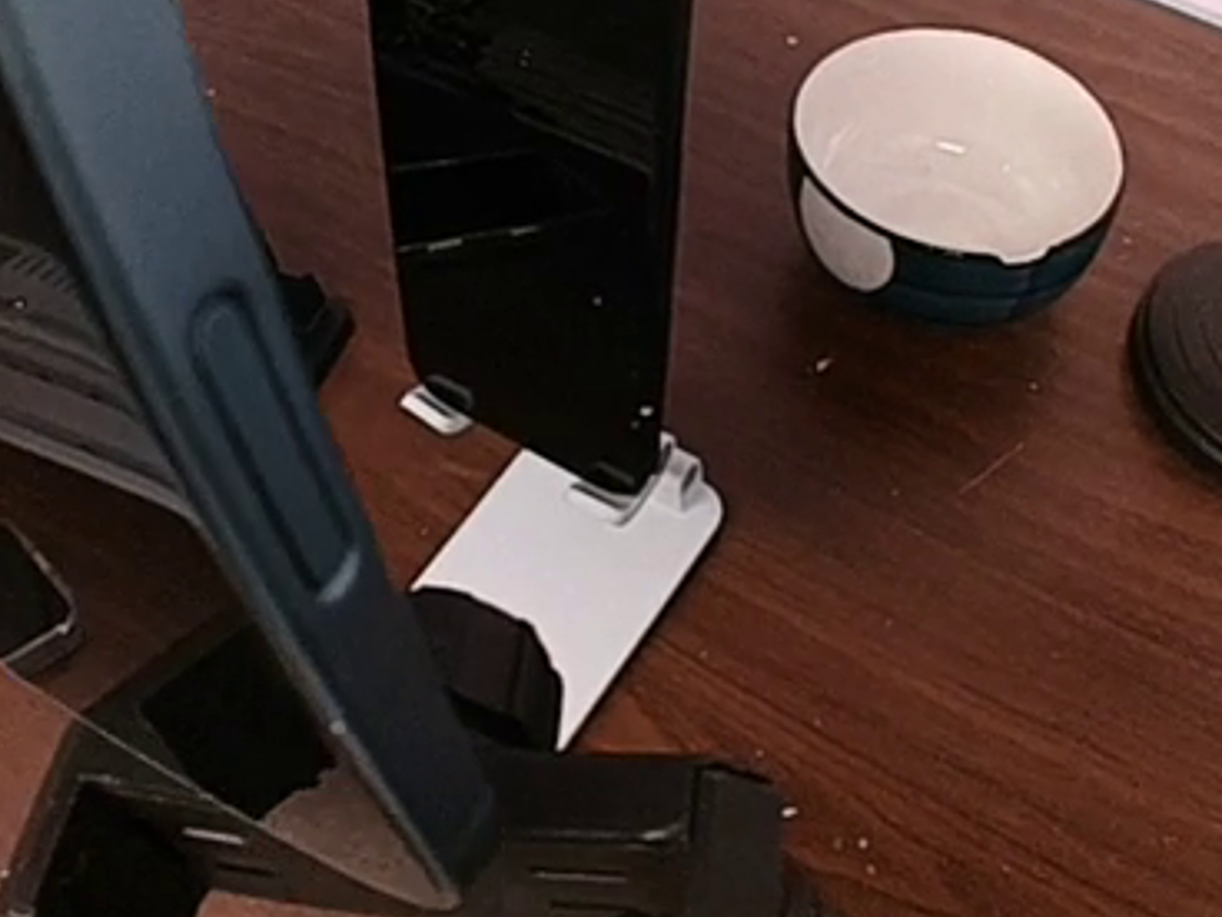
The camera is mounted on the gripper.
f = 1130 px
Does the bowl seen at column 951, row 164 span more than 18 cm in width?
no
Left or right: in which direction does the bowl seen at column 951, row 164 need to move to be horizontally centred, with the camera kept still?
left
